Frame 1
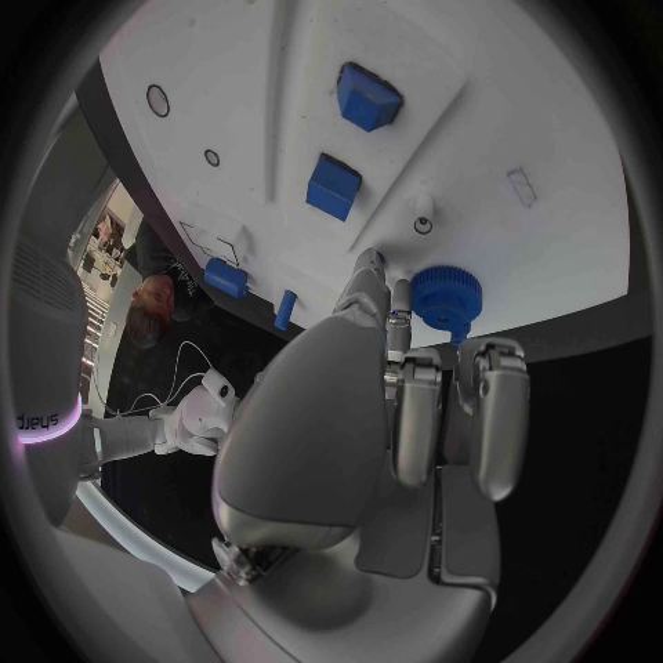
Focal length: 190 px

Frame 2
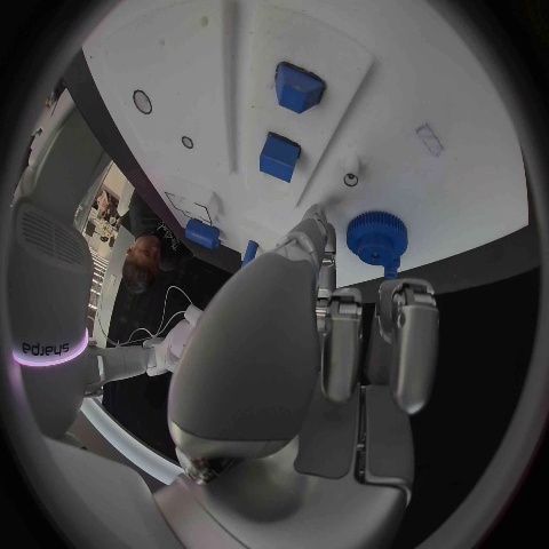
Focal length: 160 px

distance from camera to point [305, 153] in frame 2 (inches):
3
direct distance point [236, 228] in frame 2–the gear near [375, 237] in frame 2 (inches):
8
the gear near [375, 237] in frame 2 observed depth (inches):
4
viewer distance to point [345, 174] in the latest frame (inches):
3
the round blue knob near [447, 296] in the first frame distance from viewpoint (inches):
5
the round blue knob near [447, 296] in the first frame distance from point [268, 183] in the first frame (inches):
5
